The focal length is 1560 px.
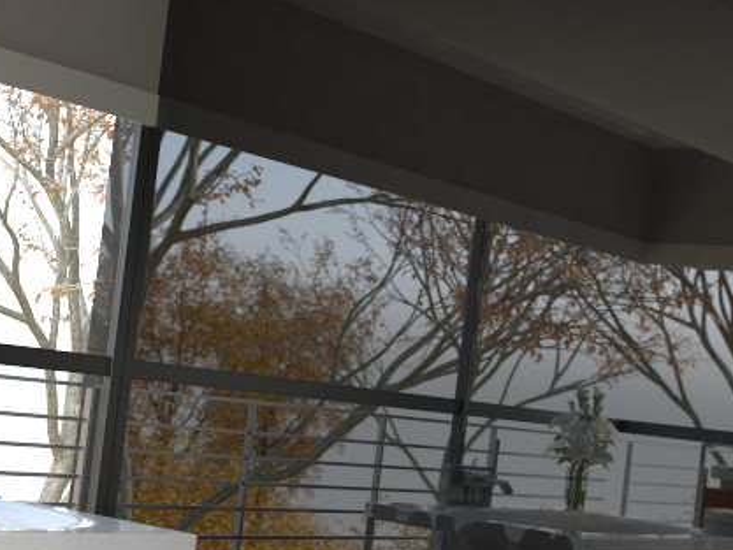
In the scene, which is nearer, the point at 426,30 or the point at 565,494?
the point at 565,494

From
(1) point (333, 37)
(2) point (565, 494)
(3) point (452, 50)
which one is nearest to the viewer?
(2) point (565, 494)

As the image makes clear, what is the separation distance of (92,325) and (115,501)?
4469mm

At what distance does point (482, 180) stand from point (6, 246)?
3667mm

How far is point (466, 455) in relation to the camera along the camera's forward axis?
606 cm

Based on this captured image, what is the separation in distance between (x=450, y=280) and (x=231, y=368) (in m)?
1.26

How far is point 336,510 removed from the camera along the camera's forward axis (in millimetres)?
6472

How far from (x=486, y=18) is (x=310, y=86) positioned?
3.15 feet

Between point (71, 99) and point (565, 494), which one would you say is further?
point (71, 99)

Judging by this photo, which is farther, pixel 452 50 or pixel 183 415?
pixel 183 415

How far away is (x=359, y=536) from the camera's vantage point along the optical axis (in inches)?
251

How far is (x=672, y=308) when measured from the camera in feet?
18.2

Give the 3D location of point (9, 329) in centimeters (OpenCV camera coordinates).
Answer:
(-196, 31, 892)

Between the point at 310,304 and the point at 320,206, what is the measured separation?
1.39 feet

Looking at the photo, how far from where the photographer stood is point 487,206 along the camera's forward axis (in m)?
6.17

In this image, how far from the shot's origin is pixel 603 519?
18.4ft

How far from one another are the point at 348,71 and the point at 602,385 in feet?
6.26

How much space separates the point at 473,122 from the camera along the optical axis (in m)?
6.27

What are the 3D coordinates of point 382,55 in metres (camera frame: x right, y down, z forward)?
(0.07, -0.92, 6.65)

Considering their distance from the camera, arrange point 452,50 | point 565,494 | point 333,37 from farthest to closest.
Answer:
1. point 333,37
2. point 452,50
3. point 565,494

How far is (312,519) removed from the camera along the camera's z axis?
6.55m

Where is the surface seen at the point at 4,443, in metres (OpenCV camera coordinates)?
(-2.40, 1.14, 10.68)

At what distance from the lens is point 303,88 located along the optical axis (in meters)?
6.93
